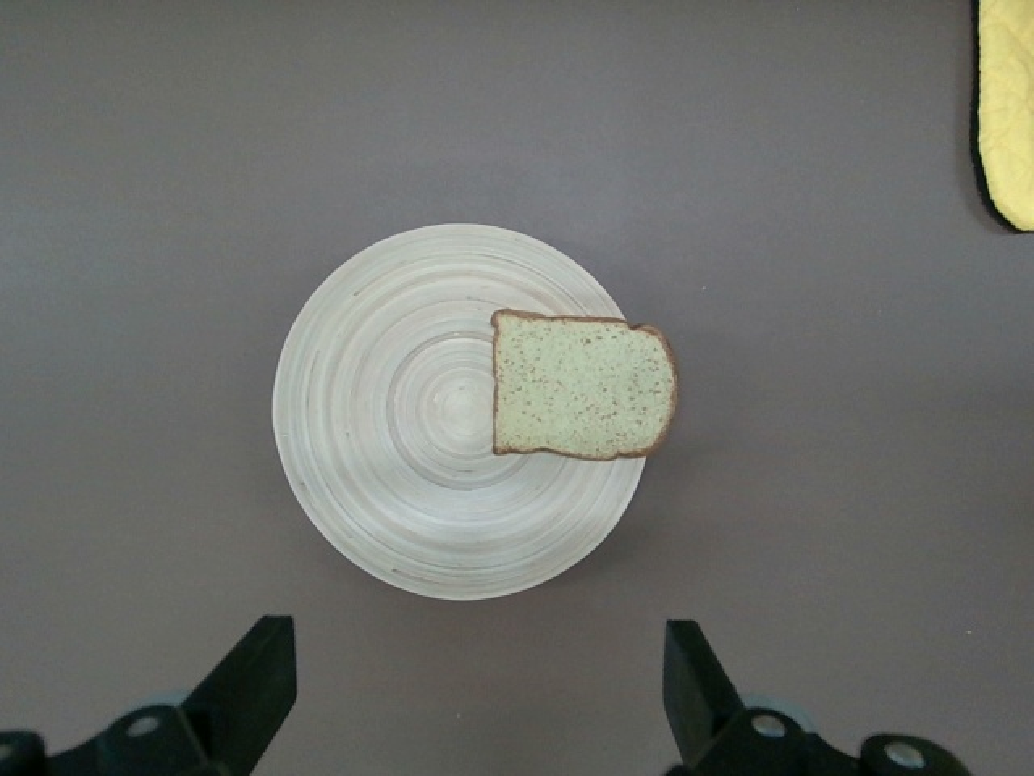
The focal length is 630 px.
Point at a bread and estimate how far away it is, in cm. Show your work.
Pixel: (587, 387)
Edges: (495, 381), (676, 393)
Span in pixels = sqrt((676 - 495)^2 + (393 - 381)^2) = 181 px
True span ≈ 13.9 cm
Depth = focal length * true span / span in pixels = 630 * 13.9 / 181 = 48.4 cm
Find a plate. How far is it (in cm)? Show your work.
Pixel: (382, 388)
Edges: (428, 226), (478, 596)
Span in pixels = sqrt((478 - 428)^2 + (596 - 226)^2) = 373 px
True span ≈ 29.7 cm
Depth = focal length * true span / span in pixels = 630 * 29.7 / 373 = 50.2 cm
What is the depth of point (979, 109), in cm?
48.7
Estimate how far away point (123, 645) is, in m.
0.56
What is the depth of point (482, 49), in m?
0.50
